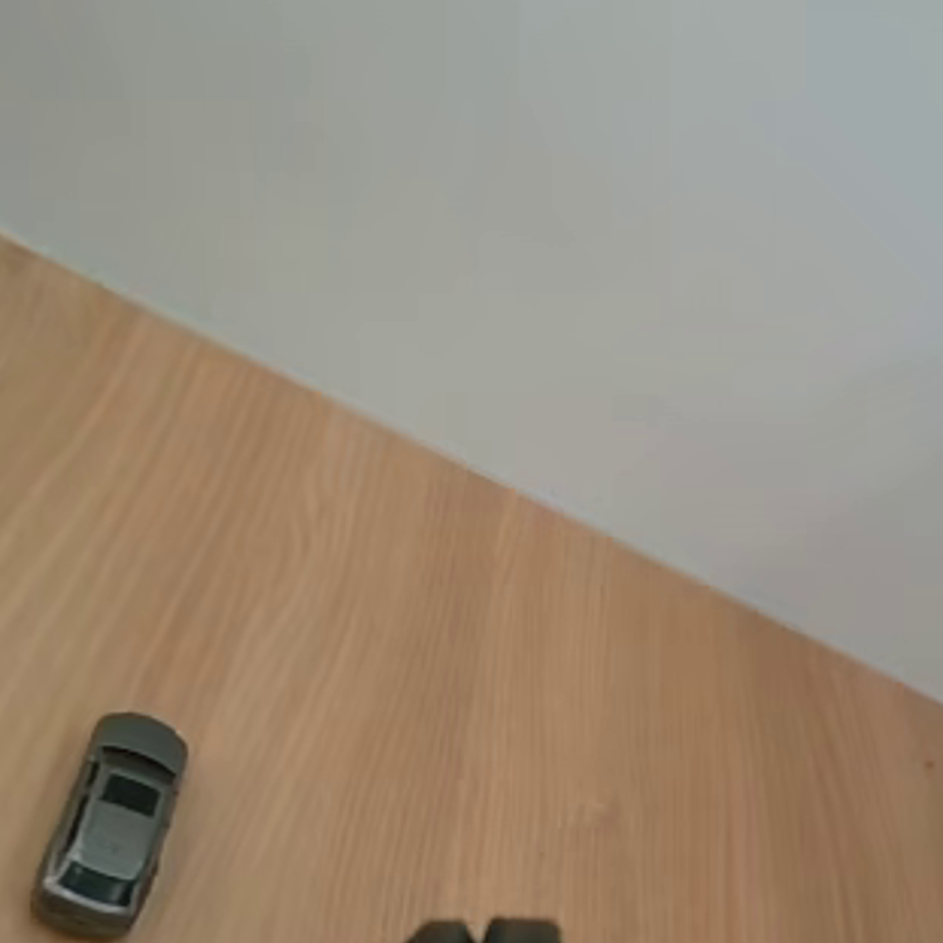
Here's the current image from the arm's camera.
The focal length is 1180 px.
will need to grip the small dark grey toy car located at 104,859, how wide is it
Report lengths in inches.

About 1.0 inches

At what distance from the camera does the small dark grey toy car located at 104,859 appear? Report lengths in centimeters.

About 28.9 centimeters

